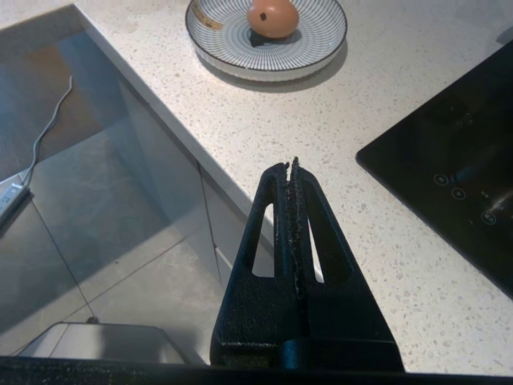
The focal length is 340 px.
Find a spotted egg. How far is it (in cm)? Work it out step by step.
Position in the image: (272, 17)
Endpoints: (247, 19), (298, 19)
Size in pixels = 298 - 247 = 51 px
Actual size ≈ 5.6 cm
Distance = focal length · actual size / size in pixels = 340 · 5.6 / 51 = 37.3 cm
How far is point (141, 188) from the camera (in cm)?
125.9
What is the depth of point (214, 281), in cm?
111.2
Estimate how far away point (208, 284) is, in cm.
110.7
